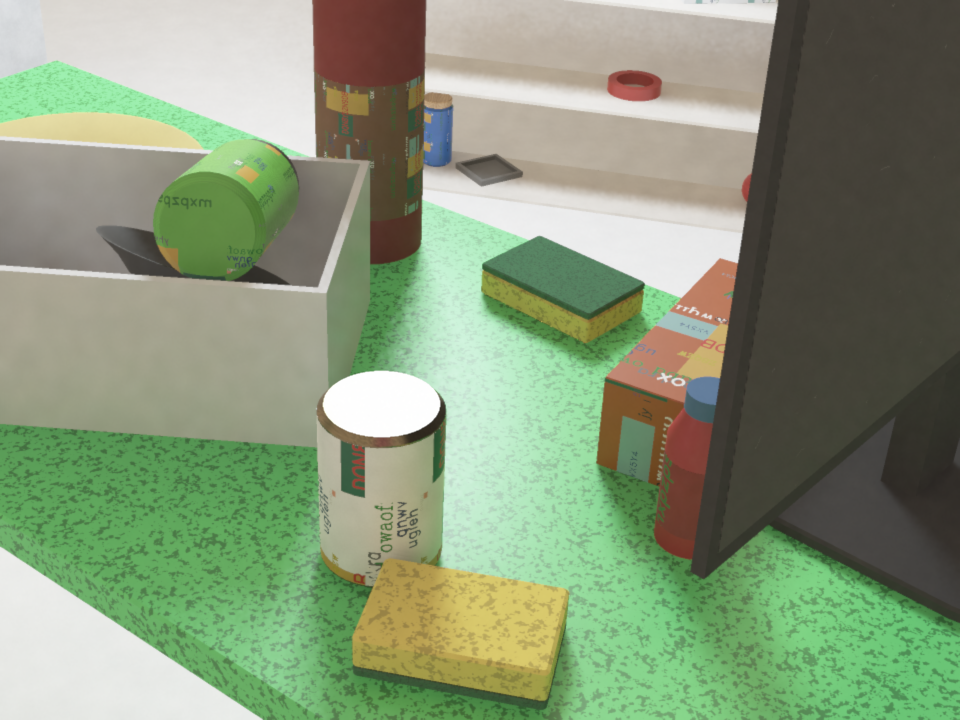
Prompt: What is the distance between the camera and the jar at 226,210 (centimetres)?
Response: 91.6

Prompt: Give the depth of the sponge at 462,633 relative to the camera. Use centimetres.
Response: 77.6

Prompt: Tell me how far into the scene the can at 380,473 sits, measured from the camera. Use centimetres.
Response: 79.6

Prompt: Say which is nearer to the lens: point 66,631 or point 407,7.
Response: point 407,7

